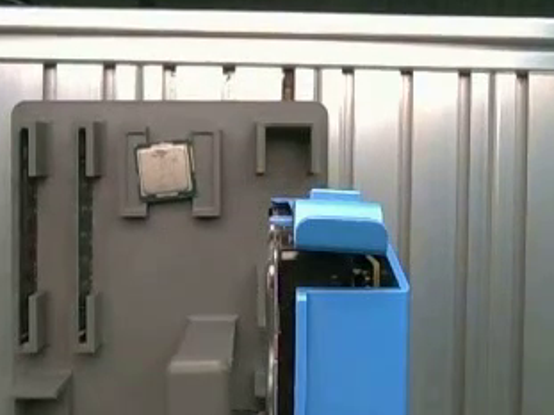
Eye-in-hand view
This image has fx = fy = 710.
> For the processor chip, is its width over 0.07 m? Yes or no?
No
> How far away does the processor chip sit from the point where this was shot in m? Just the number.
0.452
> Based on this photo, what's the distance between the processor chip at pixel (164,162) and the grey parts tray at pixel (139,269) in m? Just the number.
0.073
